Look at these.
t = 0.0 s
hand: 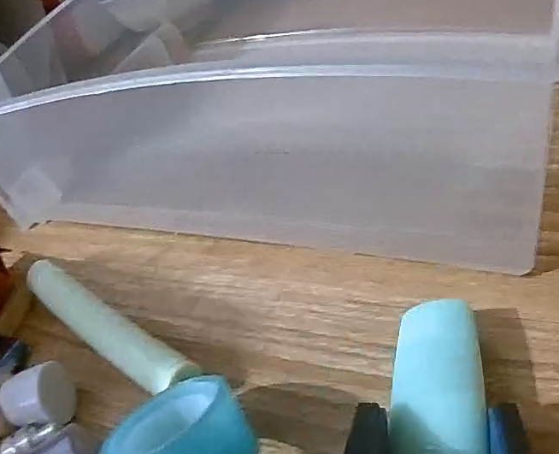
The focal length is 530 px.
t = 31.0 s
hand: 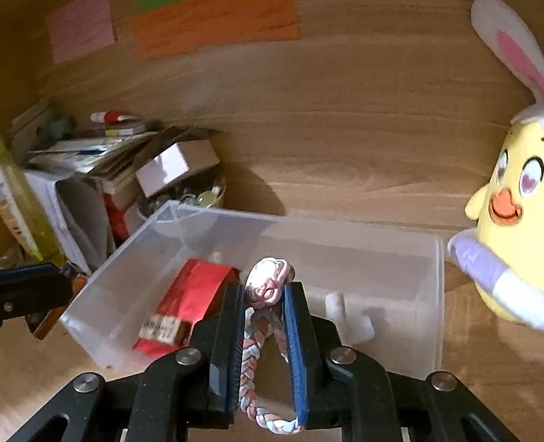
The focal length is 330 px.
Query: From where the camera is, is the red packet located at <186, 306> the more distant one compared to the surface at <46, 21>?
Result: no
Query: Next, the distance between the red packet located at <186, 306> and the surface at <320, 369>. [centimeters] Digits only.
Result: 22.1
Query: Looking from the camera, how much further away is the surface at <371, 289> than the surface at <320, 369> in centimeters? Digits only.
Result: 21.0
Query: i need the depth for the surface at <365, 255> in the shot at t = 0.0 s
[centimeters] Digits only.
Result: 16.9
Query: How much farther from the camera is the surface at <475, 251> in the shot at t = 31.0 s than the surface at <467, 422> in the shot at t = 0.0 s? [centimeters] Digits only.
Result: 10.8
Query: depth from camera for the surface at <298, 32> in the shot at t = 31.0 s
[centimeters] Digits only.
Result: 28.6
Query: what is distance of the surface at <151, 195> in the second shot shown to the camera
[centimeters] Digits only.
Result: 37.1
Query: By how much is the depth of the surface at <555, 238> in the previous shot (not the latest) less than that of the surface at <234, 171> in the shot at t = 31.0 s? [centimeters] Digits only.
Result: 26.1
